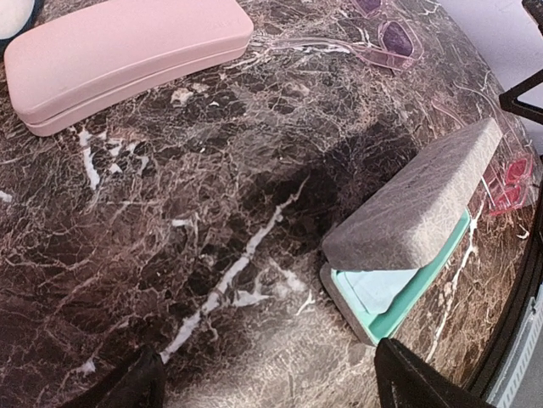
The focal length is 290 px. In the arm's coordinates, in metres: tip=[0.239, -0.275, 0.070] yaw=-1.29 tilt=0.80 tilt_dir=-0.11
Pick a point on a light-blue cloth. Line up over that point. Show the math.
Light-blue cloth: pixel (376, 288)
Spot straight below the gripper: (230, 338)
Offset right in the picture ≈ 0.097 m
Offset up in the picture ≈ 0.024 m
Picture right, in the arm's axes = (cos(yaw), sin(yaw)) = (cos(-1.29), sin(-1.29)) = (0.277, -0.961)
Picture up, in the arm's axes = (-sin(yaw), cos(yaw)) = (0.961, 0.277)
Move = offset right × picture right + offset up × picture up = 0.097 × (0.277, -0.961) + 0.024 × (0.961, 0.277) = (0.050, -0.087) m
Goal = tip + move = (0.239, -0.275) + (0.050, -0.087) = (0.289, -0.362) m
Length of the move = √(0.050² + (-0.087)²) = 0.100 m
Lined up before the move (within 0.02 m)? 0.100 ≥ 0.02, so no
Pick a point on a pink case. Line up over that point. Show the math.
Pink case: pixel (112, 50)
Spot straight below the gripper: (230, 338)
Offset right in the picture ≈ -0.082 m
Offset up in the picture ≈ 0.150 m
Picture right, in the arm's axes = (cos(yaw), sin(yaw)) = (cos(-1.29), sin(-1.29)) = (0.277, -0.961)
Picture up, in the arm's axes = (-sin(yaw), cos(yaw)) = (0.961, 0.277)
Move = offset right × picture right + offset up × picture up = -0.082 × (0.277, -0.961) + 0.150 × (0.961, 0.277) = (0.121, 0.120) m
Goal = tip + move = (0.239, -0.275) + (0.121, 0.120) = (0.360, -0.155) m
Length of the move = √(0.121² + 0.120²) = 0.170 m
Lined up before the move (within 0.02 m)? 0.170 ≥ 0.02, so no
